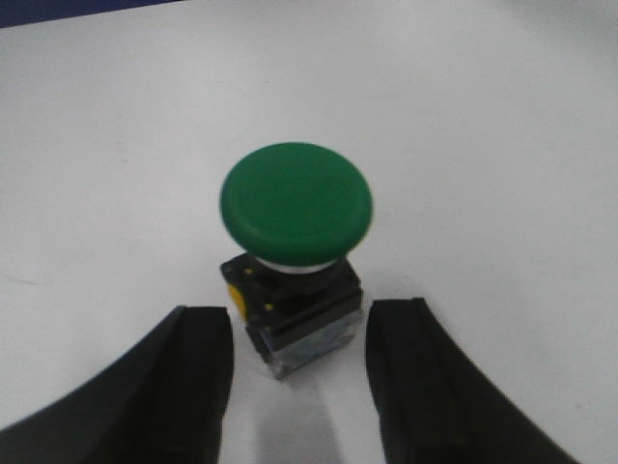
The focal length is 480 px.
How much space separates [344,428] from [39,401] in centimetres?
10.0

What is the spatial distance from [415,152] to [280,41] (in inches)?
4.88

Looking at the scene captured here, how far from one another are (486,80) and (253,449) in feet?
0.748

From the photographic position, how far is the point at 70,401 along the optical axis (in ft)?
0.263

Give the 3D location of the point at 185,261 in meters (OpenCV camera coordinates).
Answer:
(-0.045, 0.020, 0.194)

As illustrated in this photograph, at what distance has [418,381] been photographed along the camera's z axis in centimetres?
8.2

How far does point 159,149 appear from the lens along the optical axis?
237mm

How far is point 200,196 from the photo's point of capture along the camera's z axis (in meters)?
0.216

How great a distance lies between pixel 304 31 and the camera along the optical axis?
30.9 centimetres

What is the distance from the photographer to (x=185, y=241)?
0.656ft

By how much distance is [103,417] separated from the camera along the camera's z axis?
0.071 m

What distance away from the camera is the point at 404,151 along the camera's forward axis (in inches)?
9.24

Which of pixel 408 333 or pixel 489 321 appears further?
pixel 489 321

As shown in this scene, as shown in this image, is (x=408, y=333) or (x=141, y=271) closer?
(x=408, y=333)

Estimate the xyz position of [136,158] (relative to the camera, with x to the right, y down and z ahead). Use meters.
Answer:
(-0.078, -0.026, 0.233)

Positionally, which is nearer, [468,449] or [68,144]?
[468,449]

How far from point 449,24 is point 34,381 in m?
0.300

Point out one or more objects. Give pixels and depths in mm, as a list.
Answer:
- white table (502, 145): 237 mm
- green button (296, 205): 111 mm
